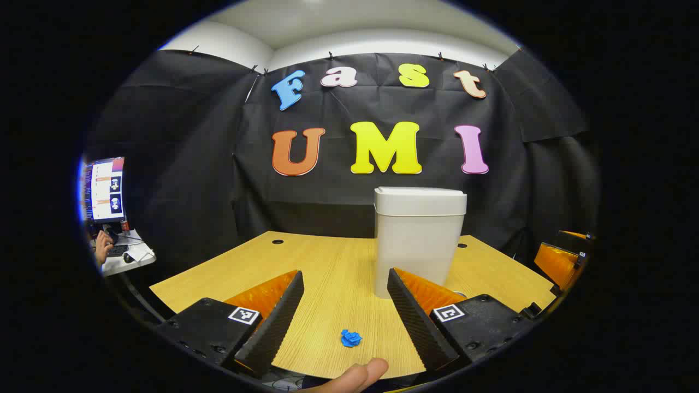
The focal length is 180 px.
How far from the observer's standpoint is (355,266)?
49.9 centimetres

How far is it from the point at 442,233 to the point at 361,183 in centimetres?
52.5

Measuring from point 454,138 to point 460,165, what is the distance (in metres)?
0.157

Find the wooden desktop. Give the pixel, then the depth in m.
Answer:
(328, 273), 0.449 m

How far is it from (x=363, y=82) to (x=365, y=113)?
10.13 inches

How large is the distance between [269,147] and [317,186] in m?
0.356

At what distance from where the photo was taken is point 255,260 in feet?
1.600

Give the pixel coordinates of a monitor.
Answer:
(104, 189)

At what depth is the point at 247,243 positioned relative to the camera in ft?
2.067

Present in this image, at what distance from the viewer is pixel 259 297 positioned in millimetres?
87

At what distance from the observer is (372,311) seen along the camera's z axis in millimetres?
288

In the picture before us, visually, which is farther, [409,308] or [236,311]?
[409,308]

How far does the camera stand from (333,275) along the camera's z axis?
0.438m

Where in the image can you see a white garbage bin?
(419, 239)

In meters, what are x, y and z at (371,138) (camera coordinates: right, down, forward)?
(0.112, -0.331, 0.762)

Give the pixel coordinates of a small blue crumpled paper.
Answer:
[350,338]

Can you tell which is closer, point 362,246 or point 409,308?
point 409,308

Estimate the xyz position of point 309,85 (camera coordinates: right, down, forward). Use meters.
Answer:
(-0.220, -0.770, 0.791)

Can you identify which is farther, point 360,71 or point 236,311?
point 360,71

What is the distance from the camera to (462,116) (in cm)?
65.9

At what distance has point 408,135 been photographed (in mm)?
736
